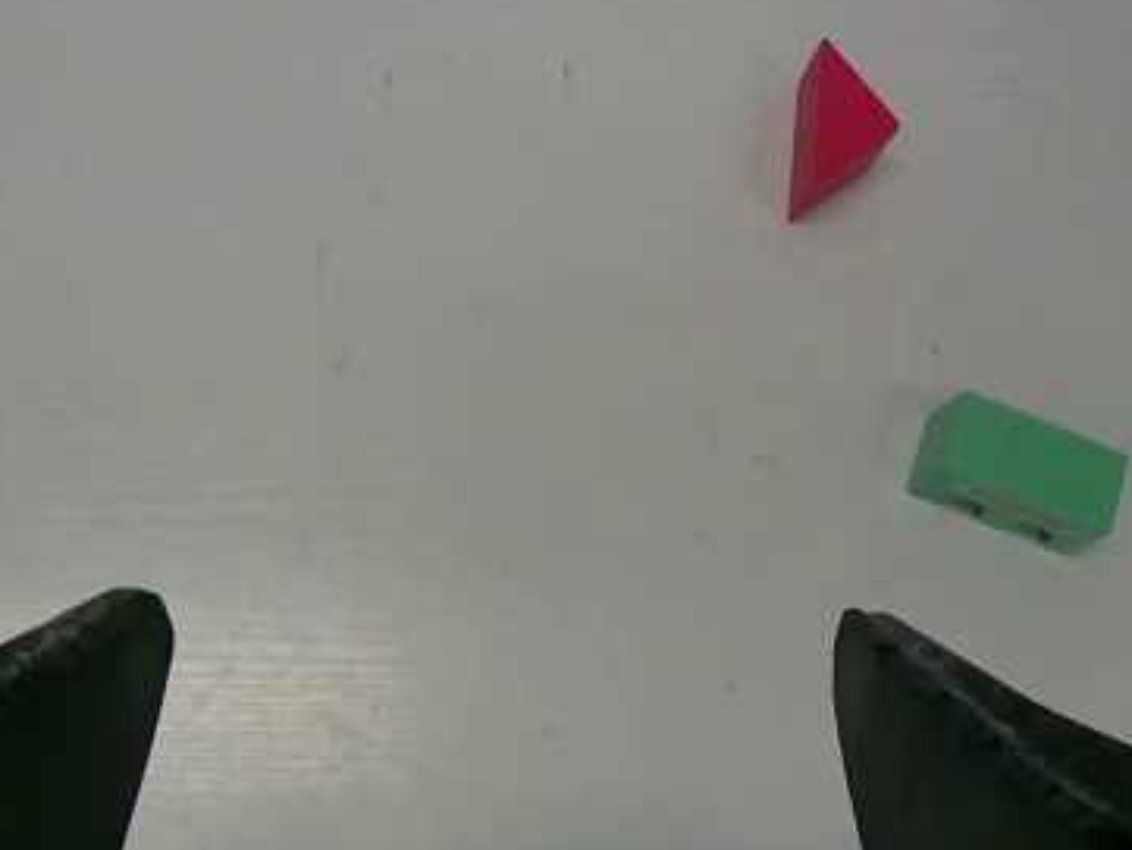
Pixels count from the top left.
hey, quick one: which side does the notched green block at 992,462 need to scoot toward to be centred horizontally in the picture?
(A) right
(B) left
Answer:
B
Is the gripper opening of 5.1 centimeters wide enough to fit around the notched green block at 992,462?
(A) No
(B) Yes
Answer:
B
